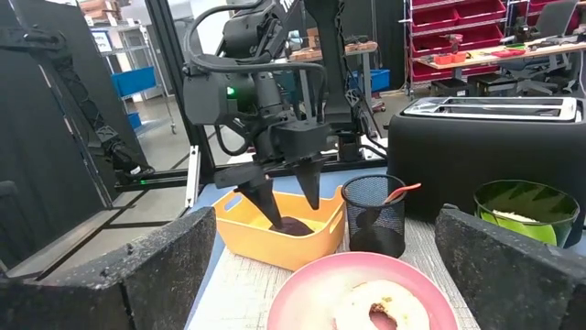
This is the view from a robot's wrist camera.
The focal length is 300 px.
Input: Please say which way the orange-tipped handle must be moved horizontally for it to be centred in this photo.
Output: Left.
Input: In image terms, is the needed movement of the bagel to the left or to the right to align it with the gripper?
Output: Left.
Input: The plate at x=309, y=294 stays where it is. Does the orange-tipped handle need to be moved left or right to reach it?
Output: Left.
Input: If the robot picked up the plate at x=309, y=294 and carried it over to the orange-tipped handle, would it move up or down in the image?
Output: Up.
